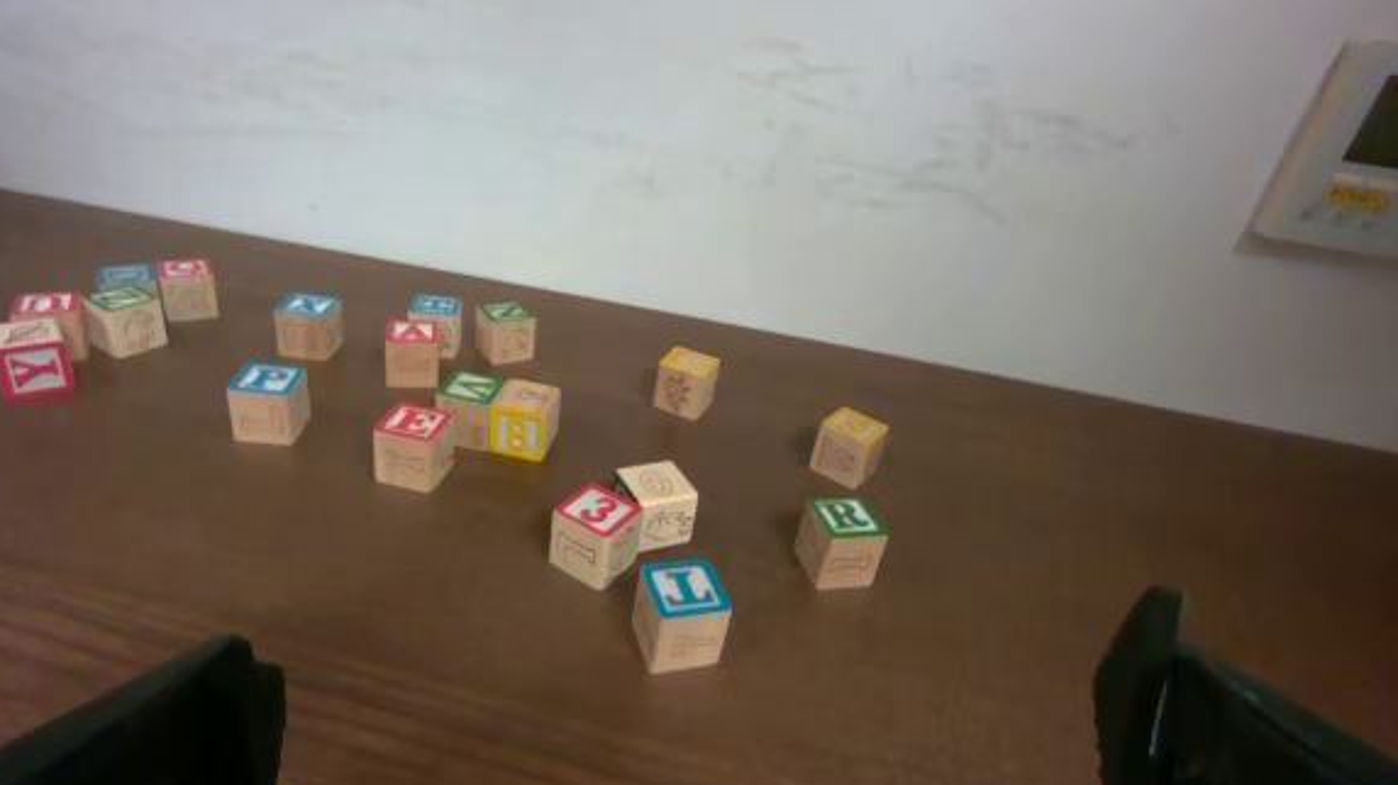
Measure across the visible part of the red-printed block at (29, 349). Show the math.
Physical size ≈ 3.9 cm
Opposite edges: (24, 323), (40, 397)
Size in pixels = √((40 − 24)² + (397 − 323)²) = 76 px
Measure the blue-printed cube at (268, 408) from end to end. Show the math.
Physical size ≈ 4.1 cm
Opposite edges: (268, 364), (268, 442)
Size in pixels = 442 − 364 = 78 px
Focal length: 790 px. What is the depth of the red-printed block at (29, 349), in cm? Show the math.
Distance = focal length × physical size / size in pixels = 790 × 3.9 / 76 = 40.5 cm
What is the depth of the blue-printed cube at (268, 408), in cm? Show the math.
Distance = focal length × physical size / size in pixels = 790 × 4.1 / 78 = 41.5 cm
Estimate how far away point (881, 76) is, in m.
0.529
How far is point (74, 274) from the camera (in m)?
0.550
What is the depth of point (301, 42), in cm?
57.6
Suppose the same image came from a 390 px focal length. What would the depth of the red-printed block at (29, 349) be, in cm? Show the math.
Distance = focal length × physical size / size in pixels = 390 × 3.9 / 76 = 20.0 cm
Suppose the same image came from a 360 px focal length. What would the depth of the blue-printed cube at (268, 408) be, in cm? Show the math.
Distance = focal length × physical size / size in pixels = 360 × 4.1 / 78 = 18.9 cm
